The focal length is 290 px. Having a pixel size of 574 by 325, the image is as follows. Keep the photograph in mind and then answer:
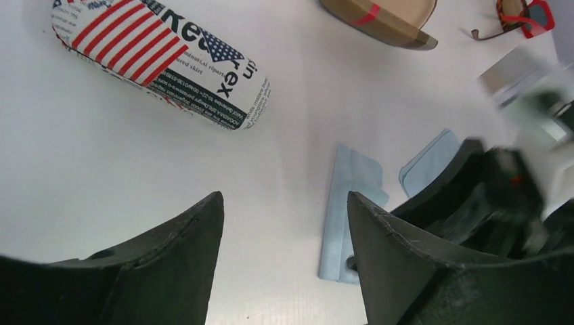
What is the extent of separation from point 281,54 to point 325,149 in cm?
10.6

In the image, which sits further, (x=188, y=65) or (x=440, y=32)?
(x=440, y=32)

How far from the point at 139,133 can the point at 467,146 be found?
23.4cm

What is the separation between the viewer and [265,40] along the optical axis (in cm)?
29.1

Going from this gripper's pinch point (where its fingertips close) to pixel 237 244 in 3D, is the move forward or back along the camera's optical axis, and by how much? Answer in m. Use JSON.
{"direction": "forward", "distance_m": 0.094}

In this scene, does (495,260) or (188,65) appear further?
(188,65)

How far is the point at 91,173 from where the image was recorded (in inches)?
8.04

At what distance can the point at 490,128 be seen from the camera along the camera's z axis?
0.455 meters

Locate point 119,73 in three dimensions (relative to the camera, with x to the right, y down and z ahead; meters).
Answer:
(-0.122, -0.065, 0.207)

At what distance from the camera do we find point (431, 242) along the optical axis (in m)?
0.083

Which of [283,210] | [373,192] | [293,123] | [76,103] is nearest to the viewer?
[76,103]

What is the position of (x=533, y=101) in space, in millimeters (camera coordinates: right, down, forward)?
(109, -28, 128)

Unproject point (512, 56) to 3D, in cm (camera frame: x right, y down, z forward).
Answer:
(11.4, -5.5, 14.7)

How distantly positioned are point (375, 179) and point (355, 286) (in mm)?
116

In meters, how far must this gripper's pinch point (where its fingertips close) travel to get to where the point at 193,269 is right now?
0.061

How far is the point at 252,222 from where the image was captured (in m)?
0.253

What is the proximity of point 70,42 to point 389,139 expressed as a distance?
31.2 cm

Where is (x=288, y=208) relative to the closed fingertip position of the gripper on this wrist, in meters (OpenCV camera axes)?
(0.001, 0.023, 0.121)

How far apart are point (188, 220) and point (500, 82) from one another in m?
0.158

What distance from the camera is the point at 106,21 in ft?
0.638

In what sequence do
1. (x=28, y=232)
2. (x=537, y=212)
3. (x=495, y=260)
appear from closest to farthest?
(x=495, y=260) < (x=537, y=212) < (x=28, y=232)

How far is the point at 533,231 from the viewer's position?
0.141 m

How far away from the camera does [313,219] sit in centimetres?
28.1

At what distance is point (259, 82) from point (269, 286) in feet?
0.565

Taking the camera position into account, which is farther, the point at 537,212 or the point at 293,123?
the point at 293,123

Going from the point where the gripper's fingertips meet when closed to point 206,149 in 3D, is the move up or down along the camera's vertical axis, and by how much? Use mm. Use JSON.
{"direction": "up", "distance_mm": 30}

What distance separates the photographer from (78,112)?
207mm
